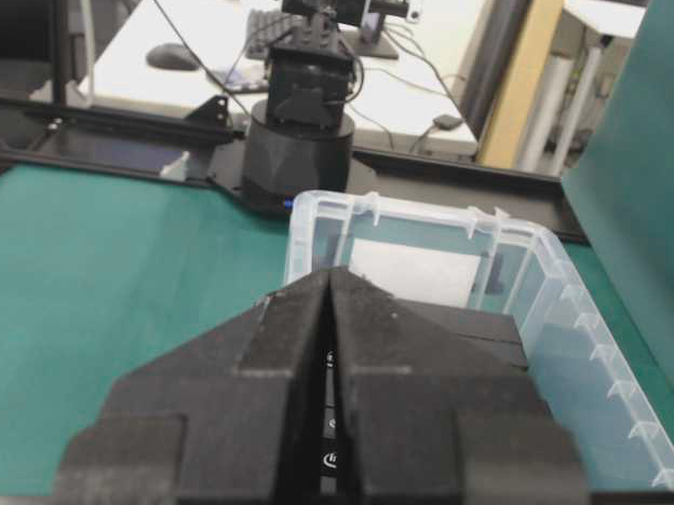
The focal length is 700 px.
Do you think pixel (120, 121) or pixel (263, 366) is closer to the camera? pixel (263, 366)
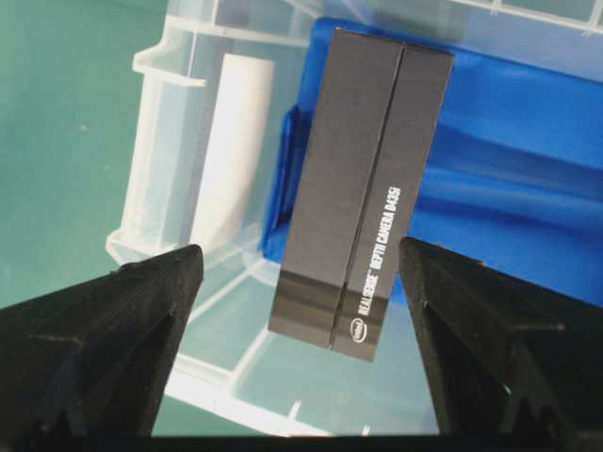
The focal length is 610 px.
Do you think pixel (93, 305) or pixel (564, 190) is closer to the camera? pixel (93, 305)
